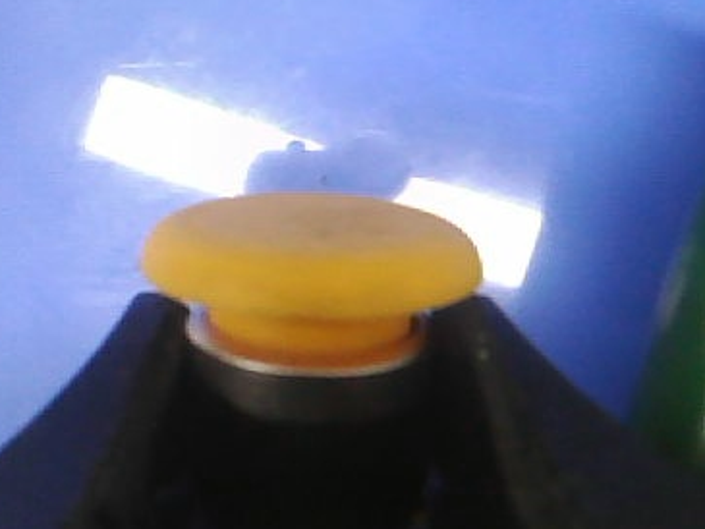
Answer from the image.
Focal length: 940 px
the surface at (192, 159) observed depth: 21.2 cm
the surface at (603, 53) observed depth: 20.9 cm
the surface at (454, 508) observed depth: 10.9 cm
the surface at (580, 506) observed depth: 7.8 cm
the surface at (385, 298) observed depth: 10.9 cm
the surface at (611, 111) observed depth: 21.0 cm
